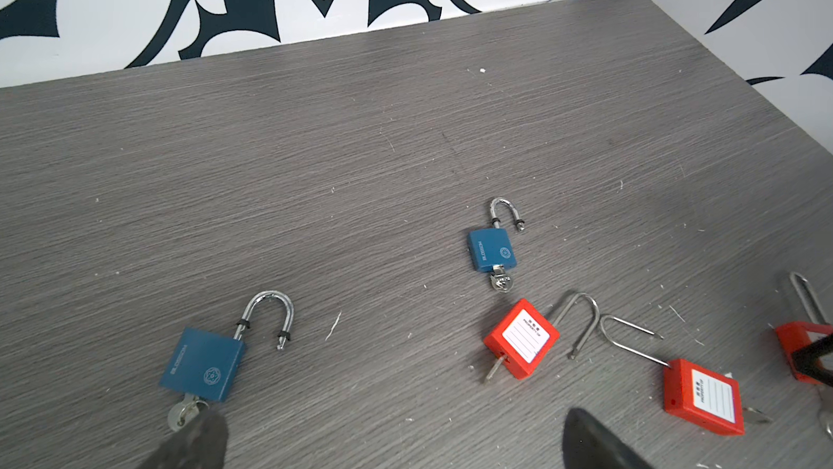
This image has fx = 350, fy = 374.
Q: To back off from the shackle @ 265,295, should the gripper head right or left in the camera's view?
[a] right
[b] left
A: [a]
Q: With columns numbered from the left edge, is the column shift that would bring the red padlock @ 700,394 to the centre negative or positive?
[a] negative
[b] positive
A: [a]
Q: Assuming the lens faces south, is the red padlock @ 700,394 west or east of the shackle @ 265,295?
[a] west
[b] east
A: [a]
